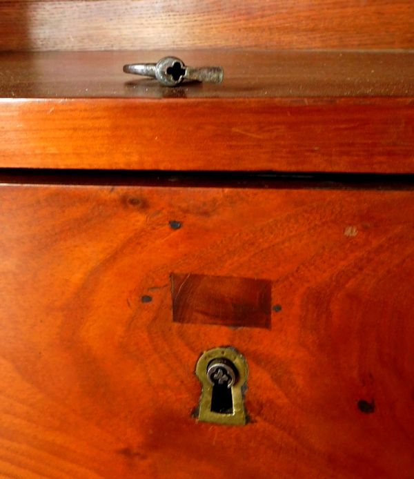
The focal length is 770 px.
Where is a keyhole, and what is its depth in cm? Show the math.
Pixel: (221, 385)
Edge pixels: (221, 358), (222, 413)
Size in the image = √((222 − 221)² + (413 − 358)²) = 55 px
Actual size ≈ 2.2 cm
Distance from the camera = focal length × actual size / size in the image = 770 × 2.2 / 55 = 30.8 cm
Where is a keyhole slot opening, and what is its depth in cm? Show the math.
Pixel: (221, 399)
Edge pixels: (220, 384), (223, 413)
Size in the image = √((223 − 220)² + (413 − 384)²) = 29 px
Actual size ≈ 1.2 cm
Distance from the camera = focal length × actual size / size in the image = 770 × 1.2 / 29 = 31.9 cm
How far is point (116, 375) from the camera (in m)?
0.312
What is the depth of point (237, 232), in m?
0.287
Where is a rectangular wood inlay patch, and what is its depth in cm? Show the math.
Pixel: (221, 300)
Edge pixels: (172, 296), (270, 305)
Size in the image = √((270 − 172)² + (305 − 296)²) = 98 px
Actual size ≈ 3.8 cm
Distance from the camera = focal length × actual size / size in the image = 770 × 3.8 / 98 = 29.9 cm
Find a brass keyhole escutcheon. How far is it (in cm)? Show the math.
Pixel: (222, 386)
Edge pixels: (221, 348), (223, 424)
Size in the image = √((223 − 221)² + (424 − 348)²) = 76 px
Actual size ≈ 3.0 cm
Distance from the camera = focal length × actual size / size in the image = 770 × 3.0 / 76 = 30.4 cm
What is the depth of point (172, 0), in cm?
40.8
